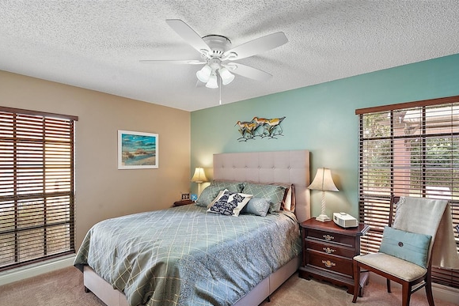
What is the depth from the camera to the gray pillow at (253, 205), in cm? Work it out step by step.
Edge pixels: (245, 205), (269, 208)
Actual span across the line of sight ≈ 31.1 cm
Apparent span = sqrt((269 - 245)^2 + (208 - 205)^2) = 24 px
Focal length ≈ 240 px
Distance from the camera = focal length * actual span / apparent span = 240 * 31.1 / 24 = 311.0 cm
